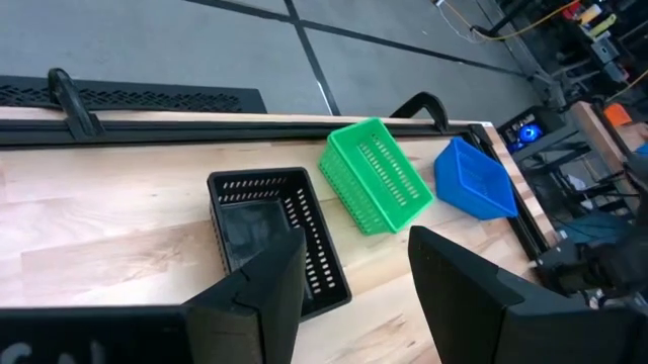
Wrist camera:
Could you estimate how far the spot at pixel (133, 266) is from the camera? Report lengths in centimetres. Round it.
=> 29 centimetres.
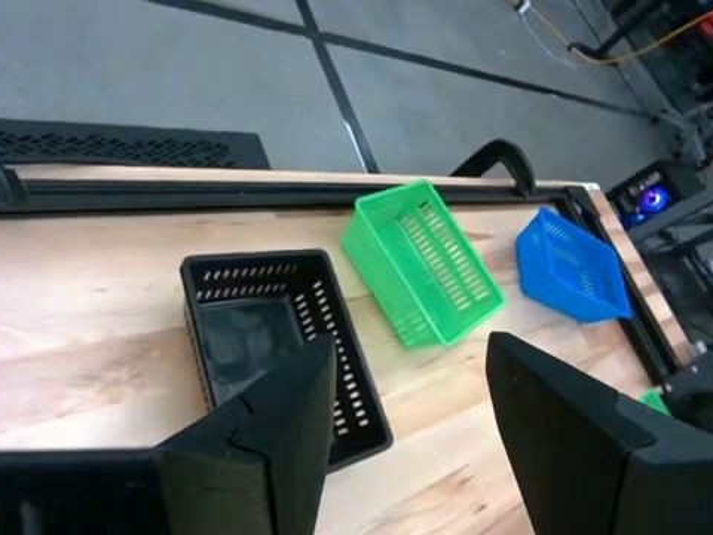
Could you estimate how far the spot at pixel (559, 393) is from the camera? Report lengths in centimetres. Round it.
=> 7 centimetres.
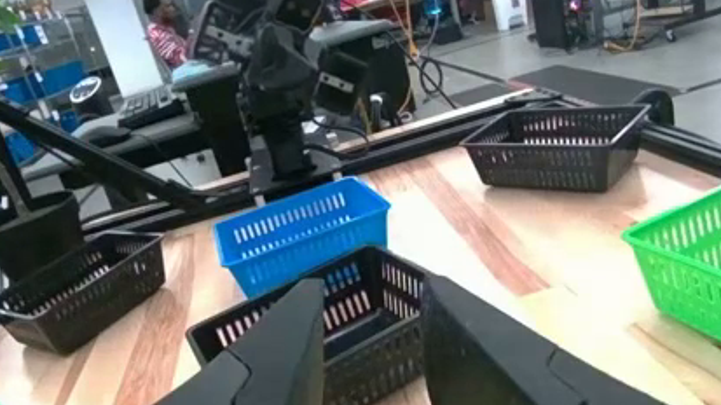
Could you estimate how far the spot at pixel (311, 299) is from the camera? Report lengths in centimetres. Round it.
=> 9 centimetres.
